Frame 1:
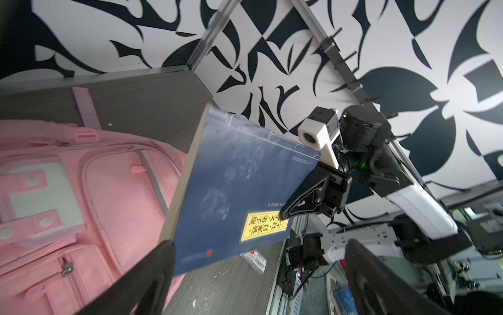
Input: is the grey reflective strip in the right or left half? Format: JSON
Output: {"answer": "left"}
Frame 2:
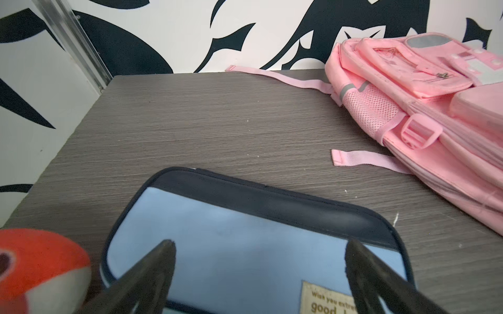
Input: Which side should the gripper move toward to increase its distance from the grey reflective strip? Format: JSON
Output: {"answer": "left"}
